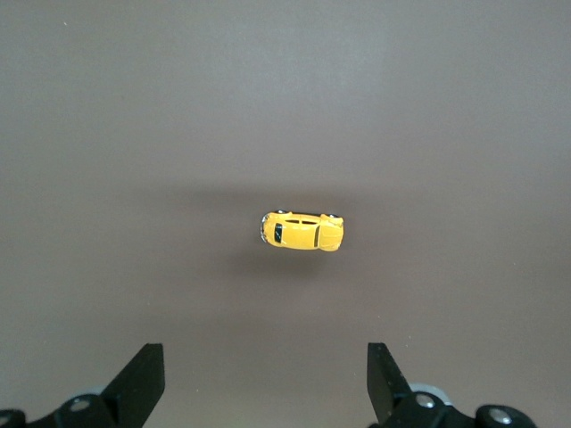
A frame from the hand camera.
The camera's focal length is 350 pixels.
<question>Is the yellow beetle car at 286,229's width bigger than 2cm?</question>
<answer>yes</answer>
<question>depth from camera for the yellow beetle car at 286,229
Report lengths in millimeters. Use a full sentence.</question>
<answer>The camera sees the yellow beetle car at 286,229 at a depth of 440mm.</answer>
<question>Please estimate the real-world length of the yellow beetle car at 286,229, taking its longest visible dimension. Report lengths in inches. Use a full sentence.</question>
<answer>The true length of the yellow beetle car at 286,229, not its pixel size, is 4.3in.</answer>
